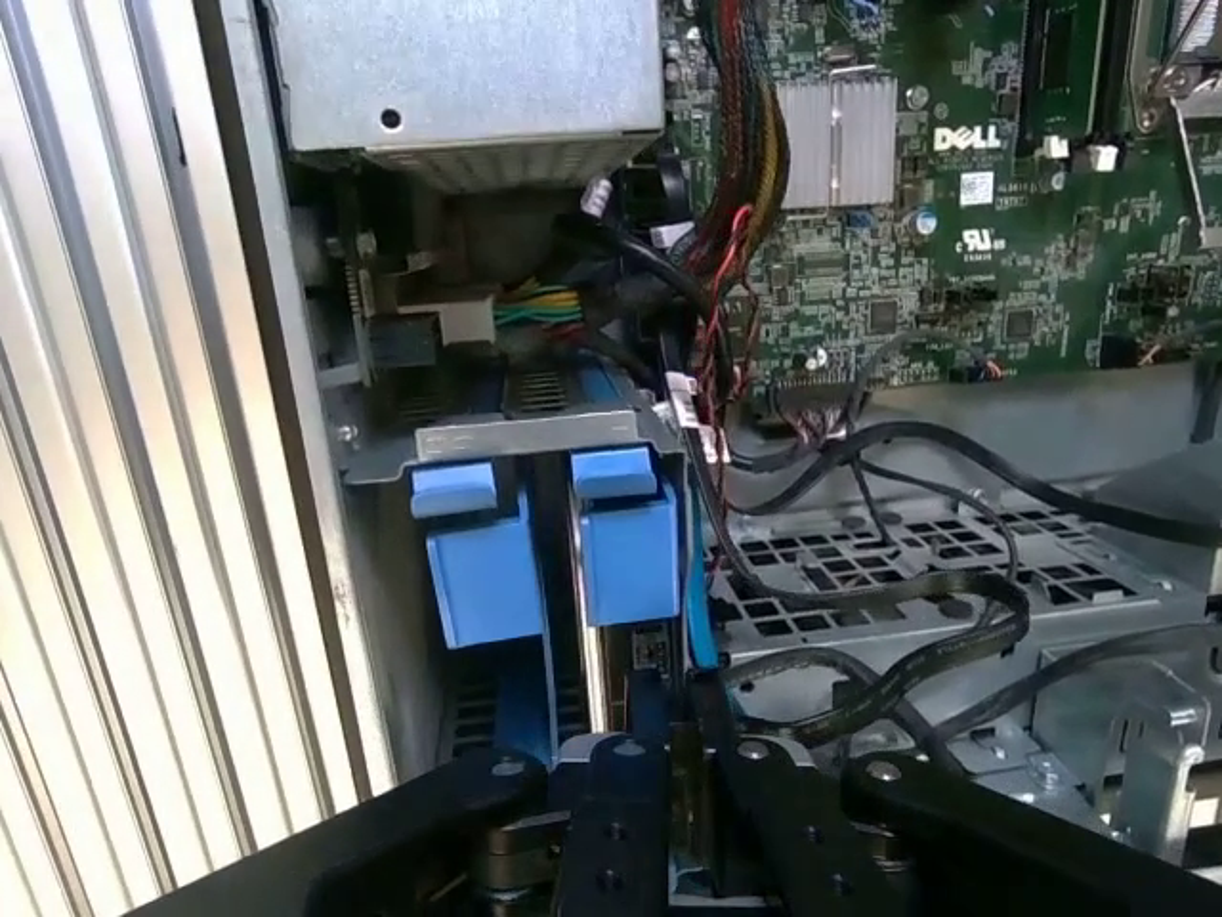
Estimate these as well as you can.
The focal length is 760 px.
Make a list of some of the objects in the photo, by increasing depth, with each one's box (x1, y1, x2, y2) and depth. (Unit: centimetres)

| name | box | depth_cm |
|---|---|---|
| silver metal power supply | [271, 0, 664, 193] | 12.2 |
| multicolored wire bundle | [682, 0, 790, 432] | 20.5 |
| black cable | [556, 214, 733, 395] | 20.7 |
| multicolored wire bundle | [495, 279, 582, 327] | 21.3 |
| black cable | [936, 623, 1222, 741] | 21.3 |
| black cable | [558, 327, 657, 390] | 22.4 |
| blue flat cable | [684, 506, 718, 669] | 22.5 |
| black cable | [682, 428, 1029, 745] | 24.1 |
| black cable | [722, 646, 962, 774] | 24.1 |
| silver heat sink | [779, 78, 897, 210] | 26.4 |
| green motherboard | [664, 0, 1222, 384] | 28.7 |
| black cable | [840, 329, 985, 434] | 29.3 |
| black cable | [727, 439, 811, 474] | 30.1 |
| ribbed metal panel | [0, 0, 367, 917] | 32.0 |

